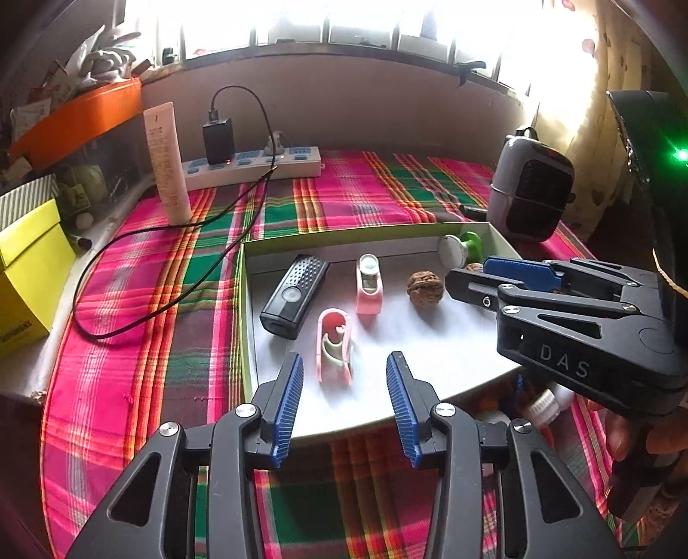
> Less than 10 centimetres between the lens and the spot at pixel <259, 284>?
No
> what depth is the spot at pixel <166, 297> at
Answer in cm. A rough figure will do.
19
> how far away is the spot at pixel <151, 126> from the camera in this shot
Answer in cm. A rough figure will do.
18
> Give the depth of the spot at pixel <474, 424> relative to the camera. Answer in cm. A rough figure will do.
7
